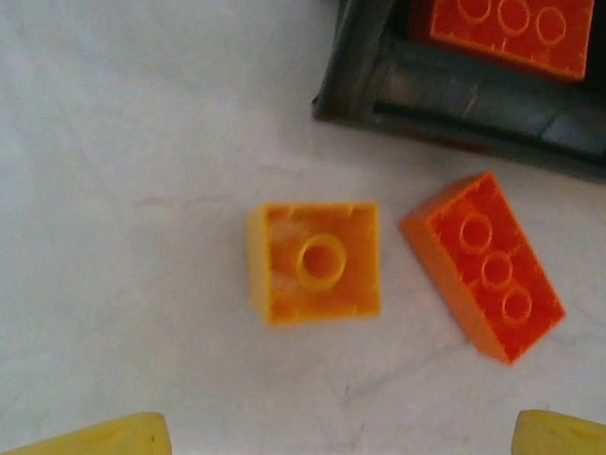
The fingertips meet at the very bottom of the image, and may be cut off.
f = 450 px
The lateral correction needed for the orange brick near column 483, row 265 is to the right.
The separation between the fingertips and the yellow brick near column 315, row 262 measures 1.9 inches.
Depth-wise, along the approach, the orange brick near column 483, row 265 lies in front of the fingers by 2.9 inches.
